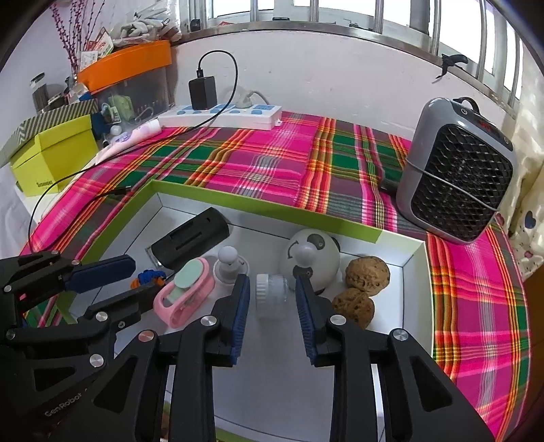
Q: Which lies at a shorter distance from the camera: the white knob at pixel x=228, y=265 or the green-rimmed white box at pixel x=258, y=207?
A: the white knob
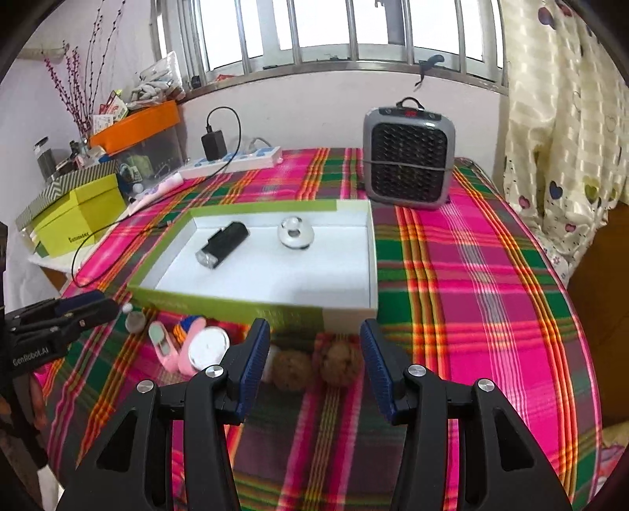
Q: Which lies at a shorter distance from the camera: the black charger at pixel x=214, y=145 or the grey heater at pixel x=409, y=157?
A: the grey heater
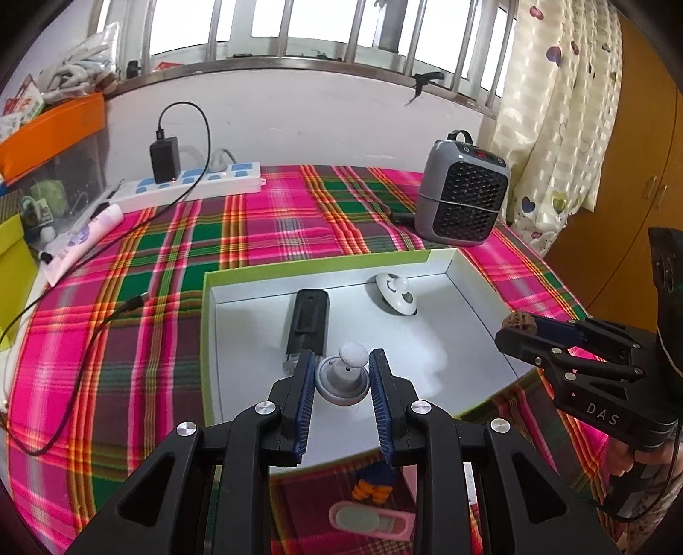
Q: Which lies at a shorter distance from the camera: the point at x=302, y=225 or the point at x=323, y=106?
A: the point at x=302, y=225
